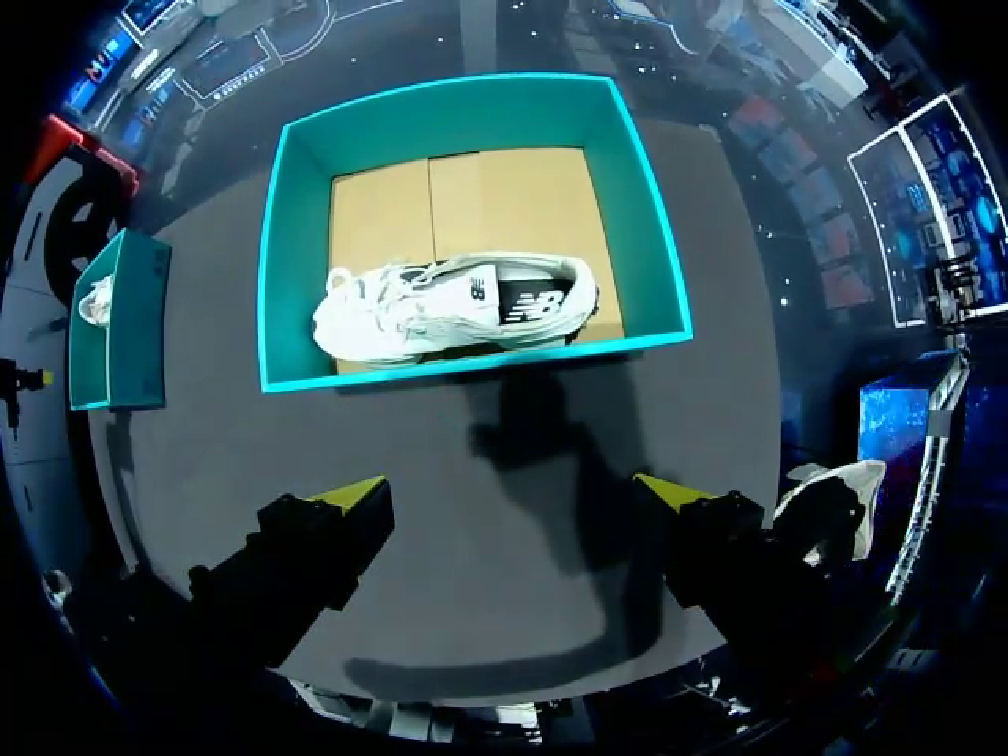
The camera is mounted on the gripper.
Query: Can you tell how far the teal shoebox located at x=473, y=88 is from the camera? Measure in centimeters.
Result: 26.3 cm
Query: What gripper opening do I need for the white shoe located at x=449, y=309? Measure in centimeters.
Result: 7.7 cm
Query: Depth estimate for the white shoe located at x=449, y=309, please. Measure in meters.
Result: 0.275 m
